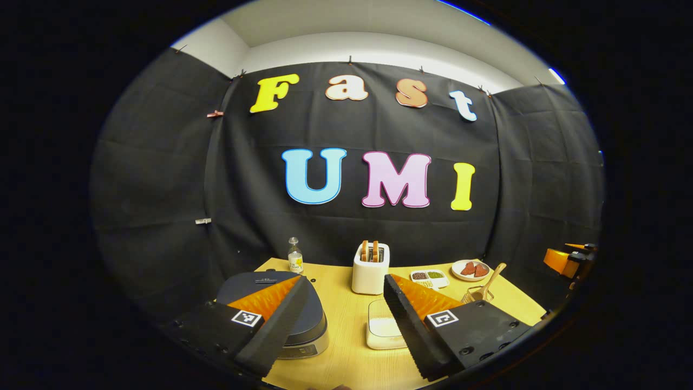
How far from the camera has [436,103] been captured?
0.750 meters

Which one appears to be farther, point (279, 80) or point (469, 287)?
point (279, 80)

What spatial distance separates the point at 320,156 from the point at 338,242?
0.495 metres

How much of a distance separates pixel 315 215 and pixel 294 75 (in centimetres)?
101.0

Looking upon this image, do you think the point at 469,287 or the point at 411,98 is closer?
the point at 469,287

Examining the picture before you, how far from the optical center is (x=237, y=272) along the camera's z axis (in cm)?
81.3

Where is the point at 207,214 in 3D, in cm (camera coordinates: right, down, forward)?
(-82.9, 10.9, 78.5)

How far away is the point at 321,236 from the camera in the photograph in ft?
2.738

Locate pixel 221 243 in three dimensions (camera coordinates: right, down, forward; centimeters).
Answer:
(-74.4, 30.5, 80.9)

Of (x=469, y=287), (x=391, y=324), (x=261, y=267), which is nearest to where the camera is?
(x=391, y=324)

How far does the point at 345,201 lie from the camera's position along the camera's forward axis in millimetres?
832

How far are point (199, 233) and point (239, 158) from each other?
21.71 inches

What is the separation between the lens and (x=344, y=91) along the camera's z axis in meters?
0.794

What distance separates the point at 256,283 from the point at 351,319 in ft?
0.991

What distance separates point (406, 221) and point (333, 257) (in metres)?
0.418

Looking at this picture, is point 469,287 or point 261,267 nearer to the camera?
point 469,287

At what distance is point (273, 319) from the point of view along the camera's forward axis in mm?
71

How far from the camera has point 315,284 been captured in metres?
0.613

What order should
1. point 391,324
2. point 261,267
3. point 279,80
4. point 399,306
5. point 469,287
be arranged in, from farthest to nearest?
point 279,80, point 261,267, point 469,287, point 391,324, point 399,306

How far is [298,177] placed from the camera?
842 mm

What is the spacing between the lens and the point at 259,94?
81.9 cm

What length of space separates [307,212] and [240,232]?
0.443 m

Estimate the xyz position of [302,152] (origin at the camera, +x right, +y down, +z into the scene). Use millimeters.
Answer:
(-224, -270, 842)
